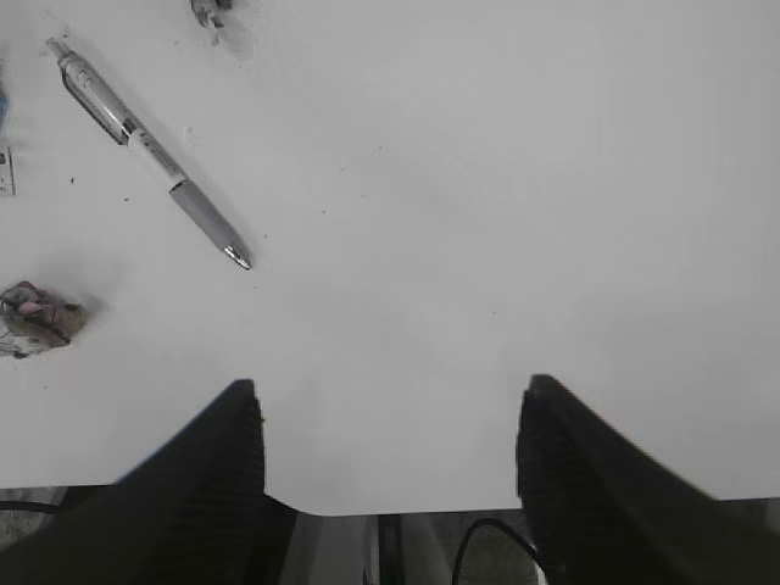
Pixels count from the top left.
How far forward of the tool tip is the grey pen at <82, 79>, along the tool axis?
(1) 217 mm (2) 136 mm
1
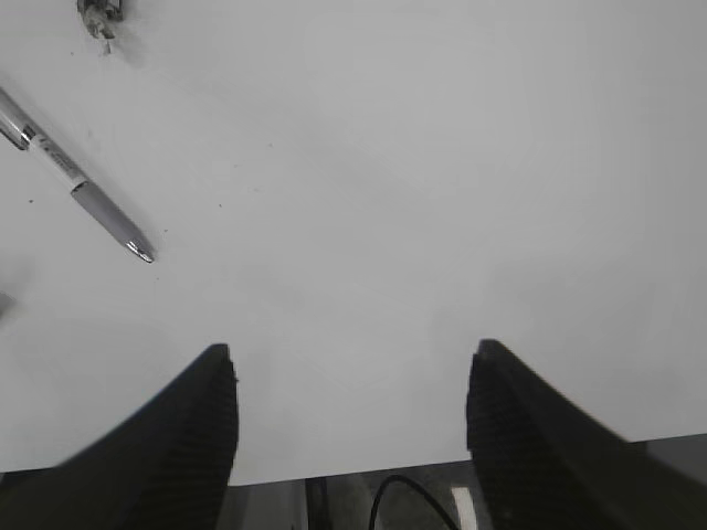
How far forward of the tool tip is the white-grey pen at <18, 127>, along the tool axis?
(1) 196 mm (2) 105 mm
1
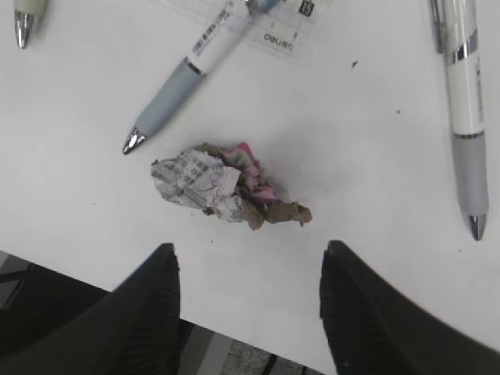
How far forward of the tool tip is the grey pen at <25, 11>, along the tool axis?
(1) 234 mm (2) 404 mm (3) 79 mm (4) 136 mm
3
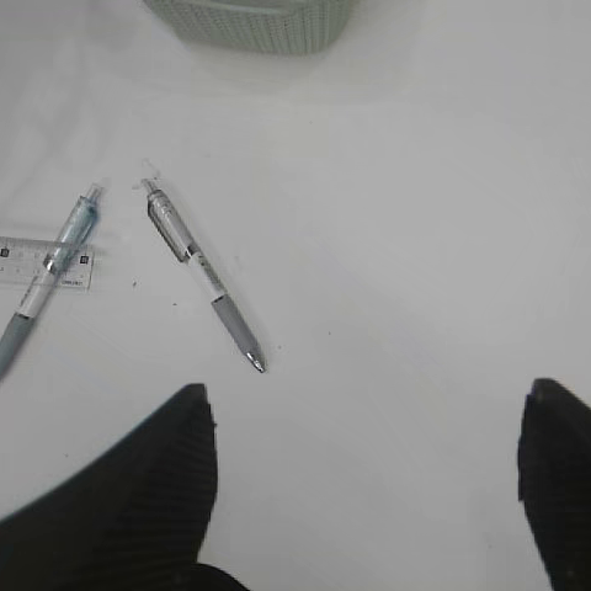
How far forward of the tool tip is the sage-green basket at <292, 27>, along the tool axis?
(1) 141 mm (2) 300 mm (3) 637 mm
2
